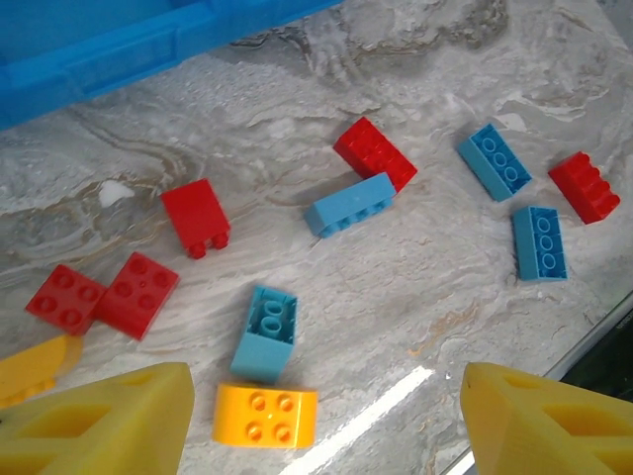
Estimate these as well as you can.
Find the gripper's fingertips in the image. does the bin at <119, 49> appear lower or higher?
higher

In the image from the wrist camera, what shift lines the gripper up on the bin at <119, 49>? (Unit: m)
0.127 to the left, 0.074 up

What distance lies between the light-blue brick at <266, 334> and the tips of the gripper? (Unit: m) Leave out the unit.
0.156

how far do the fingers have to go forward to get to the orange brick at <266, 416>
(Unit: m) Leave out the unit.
0.087

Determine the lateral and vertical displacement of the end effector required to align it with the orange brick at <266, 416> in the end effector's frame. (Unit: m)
0.034 to the left, 0.117 down

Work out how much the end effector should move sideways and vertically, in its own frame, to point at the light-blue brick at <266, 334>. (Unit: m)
0.037 to the left, 0.088 down

